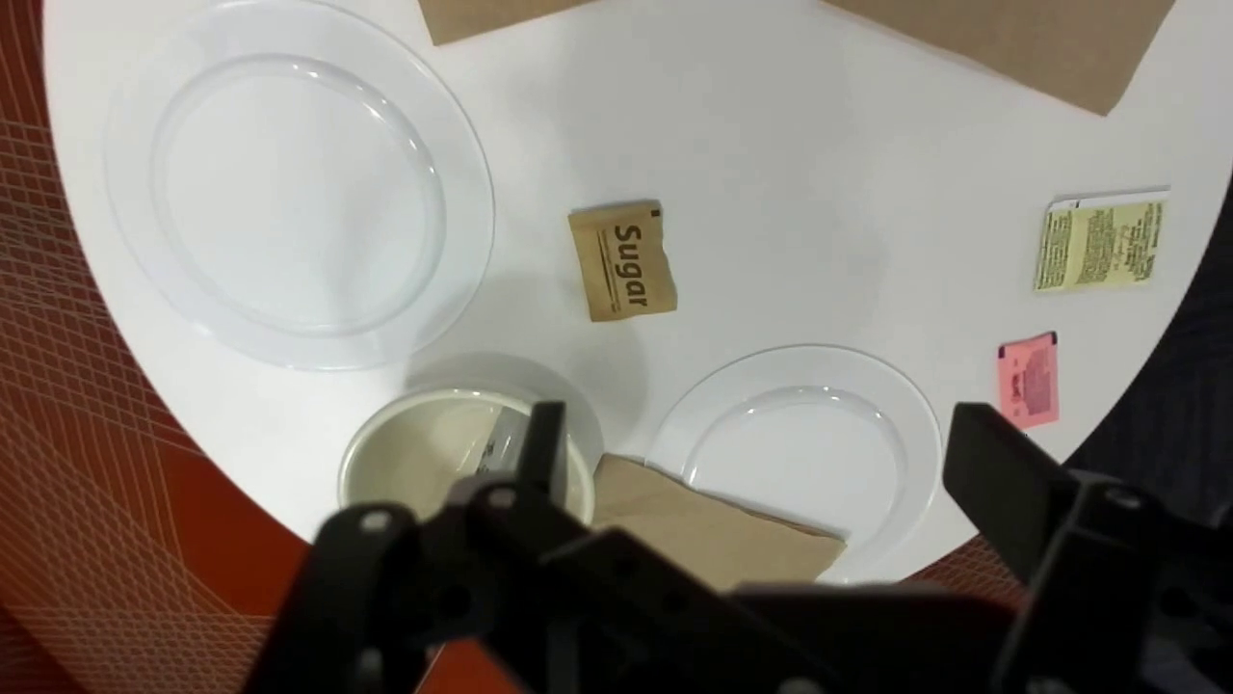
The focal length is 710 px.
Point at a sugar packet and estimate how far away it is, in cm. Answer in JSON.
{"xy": [623, 260], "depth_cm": 37.8}
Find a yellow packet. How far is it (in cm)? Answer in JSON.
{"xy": [1102, 240], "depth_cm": 39.0}
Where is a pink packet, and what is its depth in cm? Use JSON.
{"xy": [1028, 381], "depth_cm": 42.6}
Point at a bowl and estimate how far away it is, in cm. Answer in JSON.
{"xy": [395, 453], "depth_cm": 36.9}
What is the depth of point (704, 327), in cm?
39.8
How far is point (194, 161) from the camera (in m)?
0.34
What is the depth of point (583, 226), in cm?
36.9
